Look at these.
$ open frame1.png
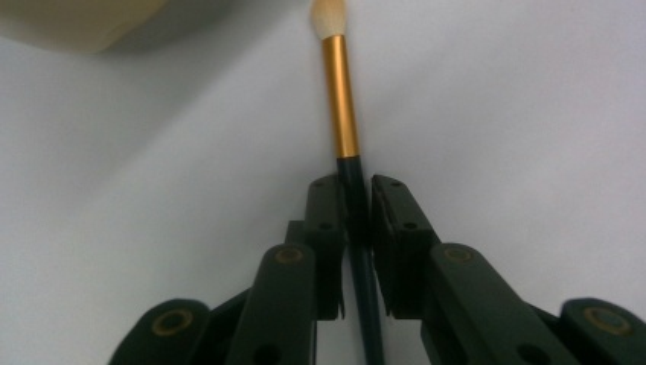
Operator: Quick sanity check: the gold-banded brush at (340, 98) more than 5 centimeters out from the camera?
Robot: Yes.
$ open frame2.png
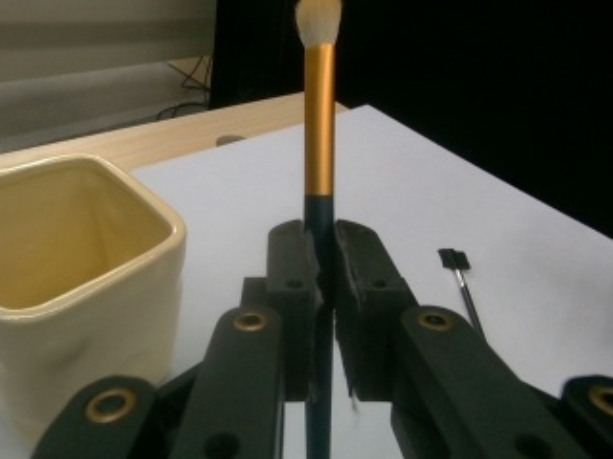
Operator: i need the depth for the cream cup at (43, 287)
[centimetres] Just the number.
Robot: 20.8
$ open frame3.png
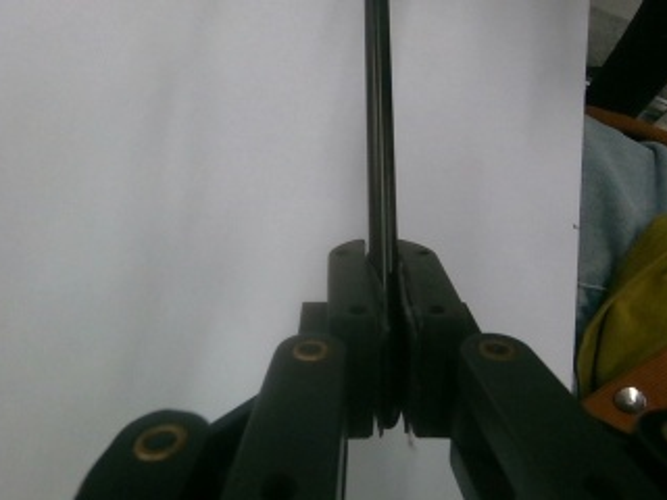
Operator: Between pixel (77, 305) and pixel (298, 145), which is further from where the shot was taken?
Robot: pixel (298, 145)
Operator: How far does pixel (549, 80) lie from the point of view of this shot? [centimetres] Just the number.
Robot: 24.3
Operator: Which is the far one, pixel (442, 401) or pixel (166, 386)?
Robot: pixel (166, 386)
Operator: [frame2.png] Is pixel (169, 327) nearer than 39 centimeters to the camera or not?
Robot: Yes.
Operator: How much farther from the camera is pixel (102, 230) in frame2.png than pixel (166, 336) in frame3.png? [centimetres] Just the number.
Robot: 6.1
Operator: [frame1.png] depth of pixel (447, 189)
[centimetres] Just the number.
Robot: 11.1
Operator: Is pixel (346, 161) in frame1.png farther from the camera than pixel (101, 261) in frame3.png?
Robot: No.
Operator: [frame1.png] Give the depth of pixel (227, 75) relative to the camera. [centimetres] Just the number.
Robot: 9.9
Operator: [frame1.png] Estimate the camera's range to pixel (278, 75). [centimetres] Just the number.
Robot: 10.1
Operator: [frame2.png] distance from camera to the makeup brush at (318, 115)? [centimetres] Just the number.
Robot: 8.5
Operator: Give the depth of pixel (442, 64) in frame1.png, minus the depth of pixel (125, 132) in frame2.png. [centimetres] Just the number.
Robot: -34.7
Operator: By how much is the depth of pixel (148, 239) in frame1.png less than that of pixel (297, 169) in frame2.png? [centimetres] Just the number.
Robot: 34.4
